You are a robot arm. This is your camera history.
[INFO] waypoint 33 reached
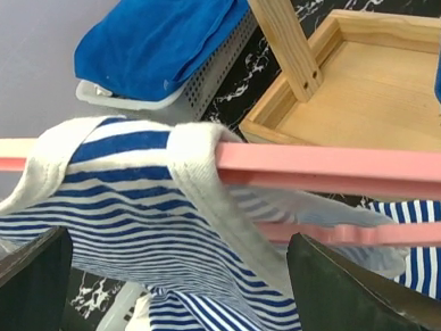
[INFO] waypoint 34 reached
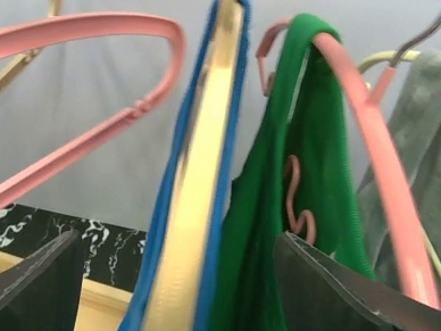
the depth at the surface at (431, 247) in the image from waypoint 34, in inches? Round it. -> ~12 in
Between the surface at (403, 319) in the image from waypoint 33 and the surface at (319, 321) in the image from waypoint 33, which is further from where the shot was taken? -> the surface at (319, 321) in the image from waypoint 33
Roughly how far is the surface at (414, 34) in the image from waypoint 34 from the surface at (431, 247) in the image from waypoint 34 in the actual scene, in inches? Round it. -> ~10 in
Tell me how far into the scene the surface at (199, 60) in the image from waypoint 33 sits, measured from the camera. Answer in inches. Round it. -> ~26 in
